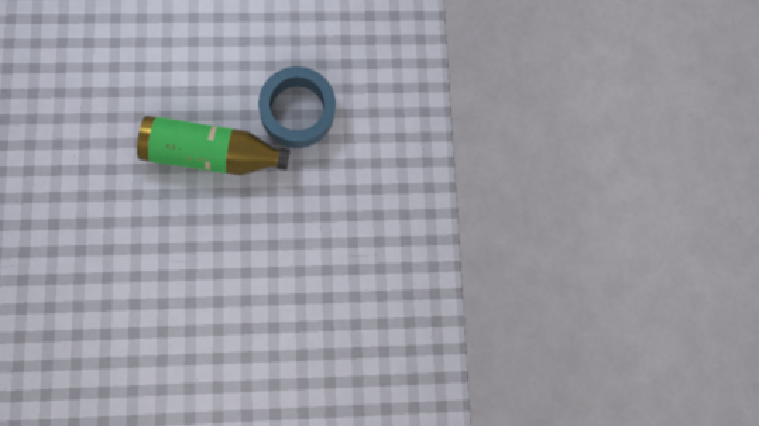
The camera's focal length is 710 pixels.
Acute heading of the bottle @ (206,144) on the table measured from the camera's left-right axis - 8 deg
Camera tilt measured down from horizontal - 81 deg
